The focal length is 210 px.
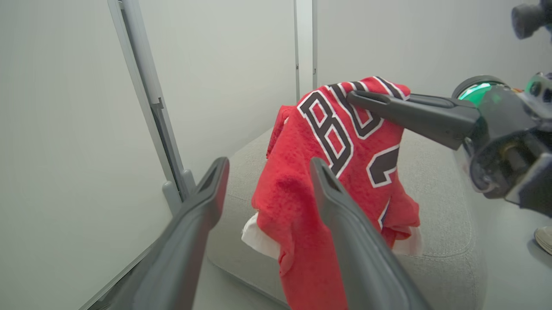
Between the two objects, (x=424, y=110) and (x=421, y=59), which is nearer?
(x=424, y=110)

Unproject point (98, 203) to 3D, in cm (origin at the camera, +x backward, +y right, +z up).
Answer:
(-51.4, -44.6, -13.7)

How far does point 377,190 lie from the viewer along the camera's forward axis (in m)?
0.159

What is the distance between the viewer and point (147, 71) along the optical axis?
0.586m

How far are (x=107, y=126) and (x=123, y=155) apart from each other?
0.087 meters

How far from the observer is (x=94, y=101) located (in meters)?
0.481

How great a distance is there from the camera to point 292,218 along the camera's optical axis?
0.137 metres

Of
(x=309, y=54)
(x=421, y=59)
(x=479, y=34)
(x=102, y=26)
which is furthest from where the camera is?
(x=309, y=54)

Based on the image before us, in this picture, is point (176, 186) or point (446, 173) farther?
point (176, 186)

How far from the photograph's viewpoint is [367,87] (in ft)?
0.526

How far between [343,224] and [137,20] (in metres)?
0.709

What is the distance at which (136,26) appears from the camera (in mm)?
541

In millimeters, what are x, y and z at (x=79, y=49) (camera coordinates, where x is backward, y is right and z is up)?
(-439, -430, 217)

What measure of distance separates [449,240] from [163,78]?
75.8 centimetres

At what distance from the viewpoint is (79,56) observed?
0.442m

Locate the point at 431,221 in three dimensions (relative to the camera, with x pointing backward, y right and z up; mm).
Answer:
(-315, 237, -112)

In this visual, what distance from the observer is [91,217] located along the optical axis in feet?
1.646

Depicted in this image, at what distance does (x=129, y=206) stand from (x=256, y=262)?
411mm

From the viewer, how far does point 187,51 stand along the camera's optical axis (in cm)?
68.3

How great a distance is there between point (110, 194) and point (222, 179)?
61.4 centimetres

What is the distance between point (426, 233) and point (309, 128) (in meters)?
0.279

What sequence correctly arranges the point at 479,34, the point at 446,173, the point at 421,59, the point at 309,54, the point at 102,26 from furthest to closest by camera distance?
the point at 309,54, the point at 421,59, the point at 479,34, the point at 102,26, the point at 446,173

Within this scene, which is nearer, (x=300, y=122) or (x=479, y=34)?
(x=300, y=122)
